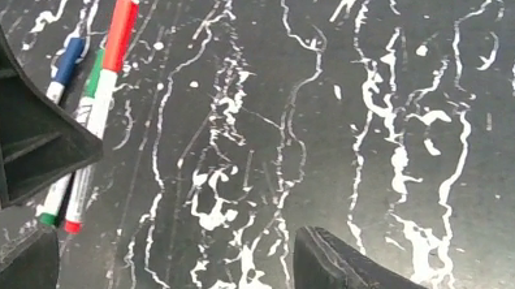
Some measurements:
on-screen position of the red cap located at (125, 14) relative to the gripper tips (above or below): above
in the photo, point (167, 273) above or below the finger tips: below
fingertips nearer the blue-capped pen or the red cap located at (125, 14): the red cap
